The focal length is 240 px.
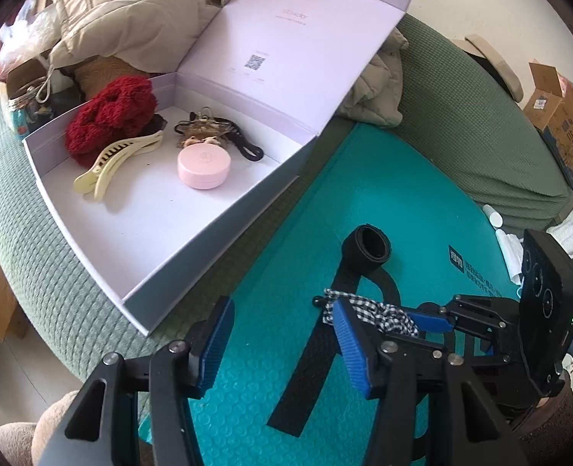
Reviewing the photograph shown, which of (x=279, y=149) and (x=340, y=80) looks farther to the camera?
(x=279, y=149)

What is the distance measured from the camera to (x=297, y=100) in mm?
227

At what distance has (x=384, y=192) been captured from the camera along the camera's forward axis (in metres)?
0.316

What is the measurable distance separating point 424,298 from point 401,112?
1.661 feet

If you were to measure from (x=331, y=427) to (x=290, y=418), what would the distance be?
0.033 meters

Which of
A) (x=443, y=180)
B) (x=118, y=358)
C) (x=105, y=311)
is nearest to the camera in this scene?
(x=118, y=358)

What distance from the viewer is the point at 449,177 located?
558mm

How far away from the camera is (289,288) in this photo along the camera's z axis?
0.596ft

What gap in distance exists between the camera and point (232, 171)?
239mm

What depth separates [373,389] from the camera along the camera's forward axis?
6.0cm

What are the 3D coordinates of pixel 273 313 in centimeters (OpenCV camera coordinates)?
(-1.0, 5.9, 16.5)

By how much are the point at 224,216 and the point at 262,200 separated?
2.61 inches

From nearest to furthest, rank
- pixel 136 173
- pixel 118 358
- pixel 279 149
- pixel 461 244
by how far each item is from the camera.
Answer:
pixel 118 358 < pixel 136 173 < pixel 279 149 < pixel 461 244

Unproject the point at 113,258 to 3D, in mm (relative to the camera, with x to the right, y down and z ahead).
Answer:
(-133, 19, 146)

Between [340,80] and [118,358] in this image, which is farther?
[340,80]

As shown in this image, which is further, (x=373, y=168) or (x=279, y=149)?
(x=373, y=168)

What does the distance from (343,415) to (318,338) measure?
0.219ft

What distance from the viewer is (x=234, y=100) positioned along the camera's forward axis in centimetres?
24.6

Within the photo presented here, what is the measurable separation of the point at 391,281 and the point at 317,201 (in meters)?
0.116

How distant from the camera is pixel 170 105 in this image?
0.280m

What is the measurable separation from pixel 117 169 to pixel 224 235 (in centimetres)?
15.1

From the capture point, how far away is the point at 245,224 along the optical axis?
0.634 feet

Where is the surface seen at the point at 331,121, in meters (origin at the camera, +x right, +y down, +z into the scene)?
(0.086, -0.212, 0.410)
